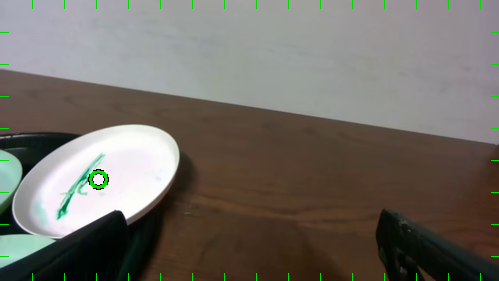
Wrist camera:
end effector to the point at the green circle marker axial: 19.2 centimeters
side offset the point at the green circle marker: 18.7 centimeters left
